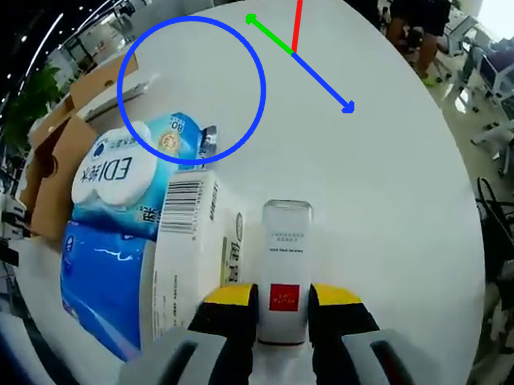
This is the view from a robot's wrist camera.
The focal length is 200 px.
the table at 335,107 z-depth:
0.173 metres
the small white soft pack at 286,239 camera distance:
0.103 metres
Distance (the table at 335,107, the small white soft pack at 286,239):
0.143 metres
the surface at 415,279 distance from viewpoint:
0.103 metres
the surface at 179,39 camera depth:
0.350 metres
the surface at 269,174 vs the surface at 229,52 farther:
the surface at 229,52
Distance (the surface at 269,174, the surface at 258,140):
0.037 metres
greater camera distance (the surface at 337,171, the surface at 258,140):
the surface at 258,140
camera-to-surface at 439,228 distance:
0.112 metres
